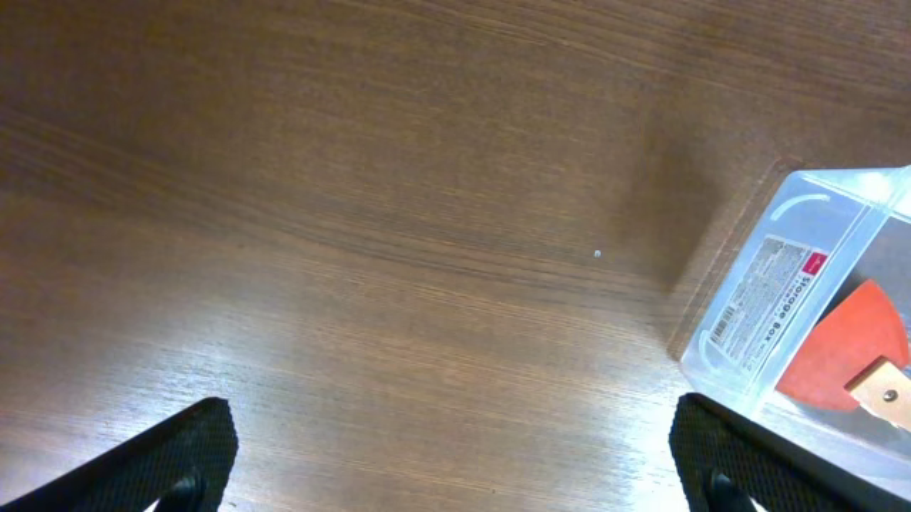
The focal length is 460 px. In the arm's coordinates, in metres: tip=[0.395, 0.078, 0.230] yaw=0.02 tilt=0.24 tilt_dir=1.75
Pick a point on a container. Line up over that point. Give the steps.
Container: at (823, 241)
Where the gripper would land: (469, 231)
Offset right in the picture ≈ 0.195 m
Offset up in the picture ≈ 0.011 m (measured parallel to the ground, though from here the point appears below the landing spot)
Picture right, in the arm's axes = (cos(yaw), sin(yaw)) = (cos(0.02), sin(0.02)) = (1.000, 0.020)
Picture up, in the arm's axes = (-sin(yaw), cos(yaw)) = (-0.020, 1.000)
Move = offset right × picture right + offset up × picture up = 0.195 × (1.000, 0.020) + 0.011 × (-0.020, 1.000) = (0.195, 0.015) m
New position = tip + move = (0.395, 0.078) + (0.195, 0.015) = (0.590, 0.093) m
Distance to move = √(0.195² + 0.015²) = 0.196 m
Lined up before the move (within 0.02 m)? 0.196 ≥ 0.02, so no
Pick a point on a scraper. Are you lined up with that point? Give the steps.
Scraper: at (843, 374)
Where the gripper would land: (469, 231)
Offset right in the picture ≈ 0.272 m
Offset up in the picture ≈ -0.096 m
Picture right, in the arm's axes = (cos(yaw), sin(yaw)) = (cos(0.02), sin(0.02)) = (1.000, 0.020)
Picture up, in the arm's axes = (-sin(yaw), cos(yaw)) = (-0.020, 1.000)
Move = offset right × picture right + offset up × picture up = 0.272 × (1.000, 0.020) + (-0.096) × (-0.020, 1.000) = (0.274, -0.091) m
New position = tip + move = (0.395, 0.078) + (0.274, -0.091) = (0.669, -0.013) m
Distance to move = √(0.274² + (-0.091)²) = 0.289 m
Lined up (within 0.02 m)? 0.289 ≥ 0.02, so no
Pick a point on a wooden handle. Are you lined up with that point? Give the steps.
Wooden handle: at (880, 386)
Where the gripper would land: (469, 231)
Offset right in the picture ≈ 0.294 m
Offset up in the picture ≈ -0.101 m
Picture right, in the arm's axes = (cos(yaw), sin(yaw)) = (cos(0.02), sin(0.02)) = (1.000, 0.020)
Picture up, in the arm's axes = (-sin(yaw), cos(yaw)) = (-0.020, 1.000)
Move = offset right × picture right + offset up × picture up = 0.294 × (1.000, 0.020) + (-0.101) × (-0.020, 1.000) = (0.296, -0.095) m
New position = tip + move = (0.395, 0.078) + (0.296, -0.095) = (0.691, -0.017) m
Distance to move = √(0.296² + (-0.095)²) = 0.311 m
Lined up (within 0.02 m)? 0.311 ≥ 0.02, so no
